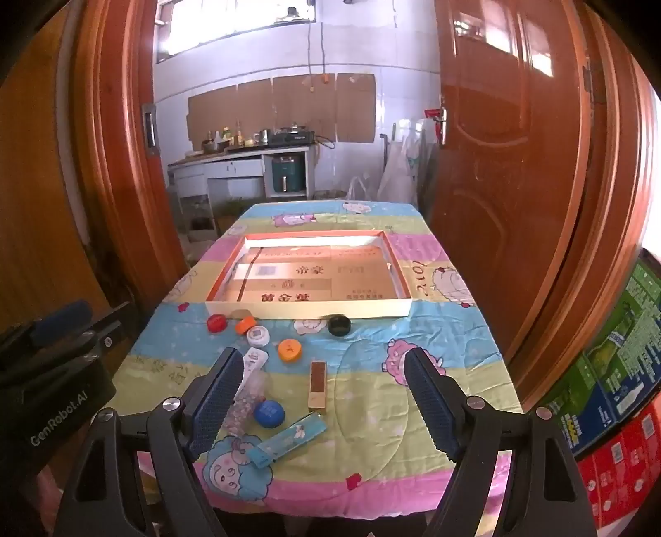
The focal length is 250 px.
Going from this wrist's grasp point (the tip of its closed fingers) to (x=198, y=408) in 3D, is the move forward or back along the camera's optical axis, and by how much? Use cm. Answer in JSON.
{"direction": "back", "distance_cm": 5.9}

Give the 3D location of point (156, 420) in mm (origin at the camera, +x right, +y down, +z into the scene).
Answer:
(-55, 44, 60)

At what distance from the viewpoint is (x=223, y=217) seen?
6.528 feet

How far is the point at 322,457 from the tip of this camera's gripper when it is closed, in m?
0.14

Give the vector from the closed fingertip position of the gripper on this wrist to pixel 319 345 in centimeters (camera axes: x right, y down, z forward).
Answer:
(-0.9, 4.3, 18.7)

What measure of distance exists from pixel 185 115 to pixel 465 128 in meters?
2.48

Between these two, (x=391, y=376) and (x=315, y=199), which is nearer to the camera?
(x=391, y=376)

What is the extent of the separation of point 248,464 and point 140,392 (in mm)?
173

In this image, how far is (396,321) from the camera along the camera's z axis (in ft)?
1.13

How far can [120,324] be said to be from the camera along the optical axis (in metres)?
0.11

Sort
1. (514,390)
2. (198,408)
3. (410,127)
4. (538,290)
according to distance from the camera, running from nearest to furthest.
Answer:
(198,408) < (514,390) < (538,290) < (410,127)

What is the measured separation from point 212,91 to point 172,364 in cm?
254.7

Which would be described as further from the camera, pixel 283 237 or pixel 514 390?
pixel 283 237

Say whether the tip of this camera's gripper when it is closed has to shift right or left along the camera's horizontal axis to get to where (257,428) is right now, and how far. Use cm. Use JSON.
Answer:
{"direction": "left", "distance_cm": 7.1}

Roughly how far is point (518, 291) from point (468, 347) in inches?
16.19

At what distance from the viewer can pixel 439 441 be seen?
0.07m

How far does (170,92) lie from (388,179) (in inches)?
93.85

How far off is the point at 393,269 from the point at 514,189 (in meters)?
0.46

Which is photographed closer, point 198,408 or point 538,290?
point 198,408

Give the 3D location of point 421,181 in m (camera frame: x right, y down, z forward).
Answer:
(0.666, -0.712, 1.601)

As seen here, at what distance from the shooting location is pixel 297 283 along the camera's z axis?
16.42 inches

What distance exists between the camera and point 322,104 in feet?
5.91

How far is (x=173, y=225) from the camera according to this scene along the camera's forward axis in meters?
0.42

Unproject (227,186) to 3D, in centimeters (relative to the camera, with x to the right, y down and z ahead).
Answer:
(-88.4, -87.3, 205.7)

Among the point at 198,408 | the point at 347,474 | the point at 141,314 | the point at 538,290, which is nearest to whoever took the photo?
the point at 198,408

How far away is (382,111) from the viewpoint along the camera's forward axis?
5.907ft

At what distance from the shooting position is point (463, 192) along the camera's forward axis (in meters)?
0.84
